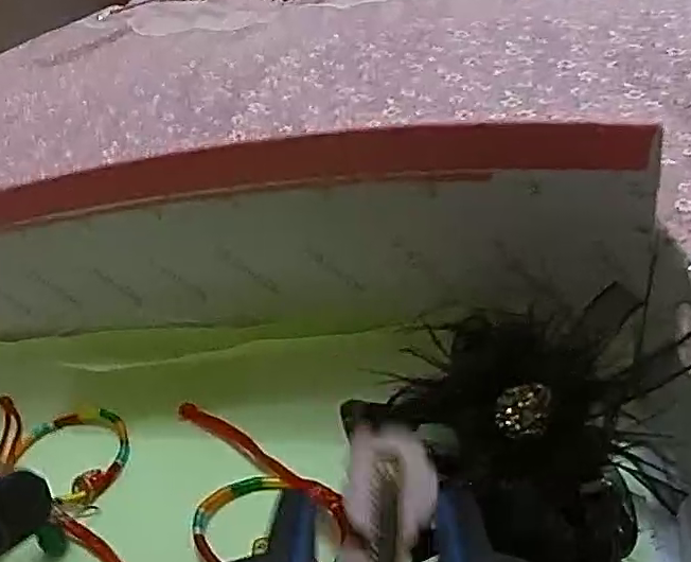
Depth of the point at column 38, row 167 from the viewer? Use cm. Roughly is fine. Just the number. 47
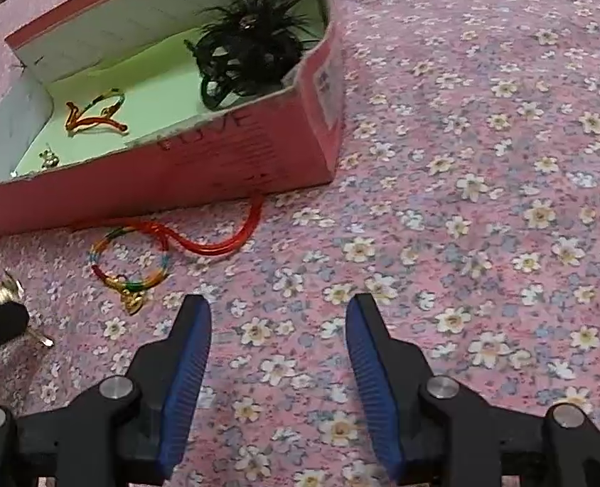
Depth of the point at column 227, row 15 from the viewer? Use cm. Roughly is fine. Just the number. 24
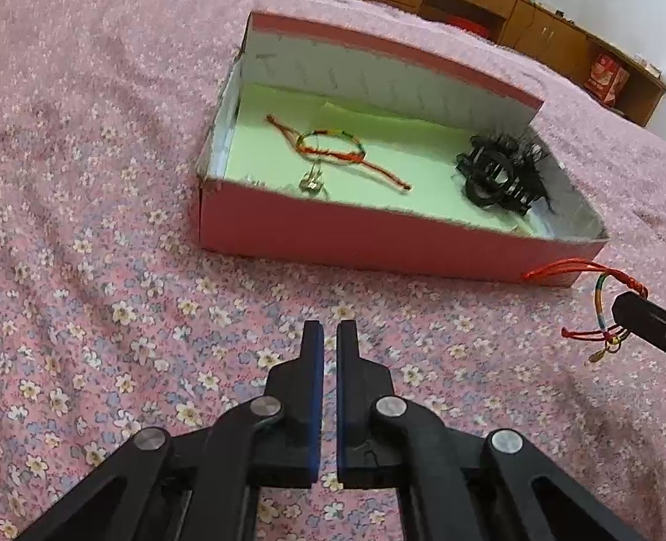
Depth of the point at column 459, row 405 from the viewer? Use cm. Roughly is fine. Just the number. 17
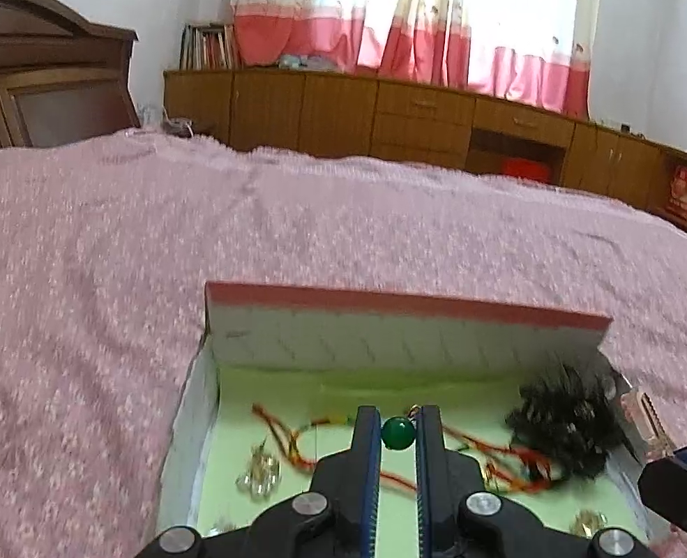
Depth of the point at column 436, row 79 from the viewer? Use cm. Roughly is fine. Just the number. 223
